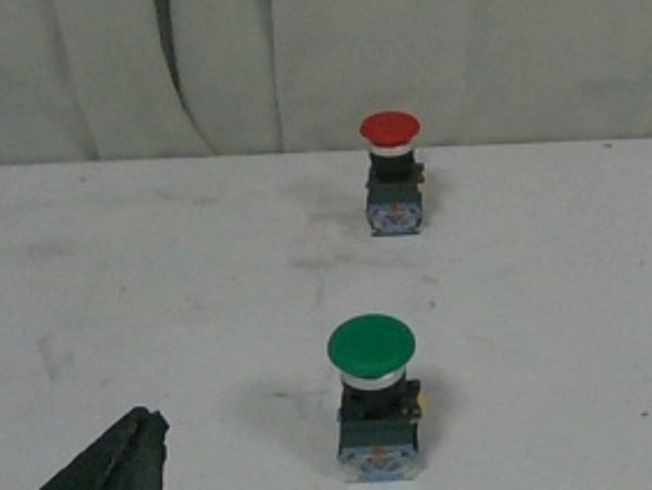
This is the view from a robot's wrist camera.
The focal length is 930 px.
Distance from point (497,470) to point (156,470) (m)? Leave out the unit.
0.358
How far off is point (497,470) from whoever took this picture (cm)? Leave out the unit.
43.6
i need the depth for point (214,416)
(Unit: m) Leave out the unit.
0.488
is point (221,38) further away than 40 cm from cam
yes
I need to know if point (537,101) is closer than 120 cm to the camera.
yes
